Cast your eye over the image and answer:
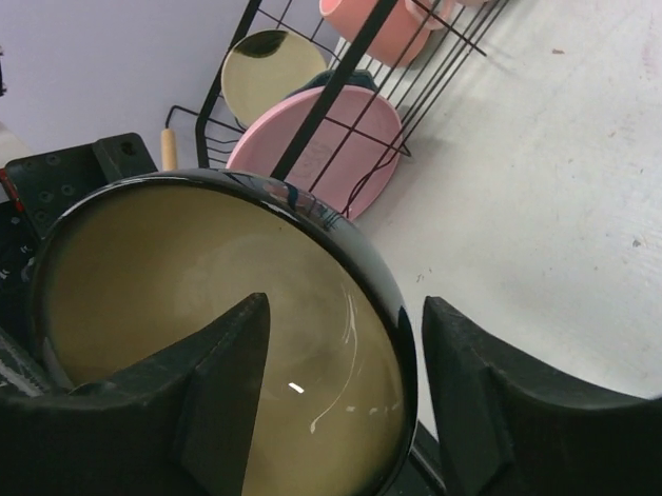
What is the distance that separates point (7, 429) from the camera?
42mm

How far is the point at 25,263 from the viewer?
0.693ft

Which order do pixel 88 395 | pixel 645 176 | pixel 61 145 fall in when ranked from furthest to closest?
pixel 61 145
pixel 645 176
pixel 88 395

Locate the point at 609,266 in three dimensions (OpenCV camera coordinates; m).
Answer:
(0.196, 0.013, 0.310)

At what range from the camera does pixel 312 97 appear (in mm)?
382

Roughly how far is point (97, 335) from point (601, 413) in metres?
0.164

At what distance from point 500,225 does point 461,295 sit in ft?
0.234

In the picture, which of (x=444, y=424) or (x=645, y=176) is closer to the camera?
(x=444, y=424)

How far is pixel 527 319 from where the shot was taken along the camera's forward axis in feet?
1.160

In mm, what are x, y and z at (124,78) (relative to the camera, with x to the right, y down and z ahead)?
(-279, -231, 632)

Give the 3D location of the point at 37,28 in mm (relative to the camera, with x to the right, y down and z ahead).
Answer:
(-358, -268, 571)

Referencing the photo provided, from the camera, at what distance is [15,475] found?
0.043 m

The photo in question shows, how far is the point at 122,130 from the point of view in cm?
65.6

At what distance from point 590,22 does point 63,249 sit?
0.410 metres

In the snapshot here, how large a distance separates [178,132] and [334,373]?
611 millimetres

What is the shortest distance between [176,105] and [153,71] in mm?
54

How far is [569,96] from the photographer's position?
363 mm

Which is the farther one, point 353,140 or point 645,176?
point 353,140

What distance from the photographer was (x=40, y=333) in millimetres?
151

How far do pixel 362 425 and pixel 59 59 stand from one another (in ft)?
2.095

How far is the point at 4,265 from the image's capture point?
205mm

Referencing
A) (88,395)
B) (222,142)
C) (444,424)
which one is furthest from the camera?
(222,142)

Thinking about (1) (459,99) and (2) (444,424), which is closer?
(2) (444,424)
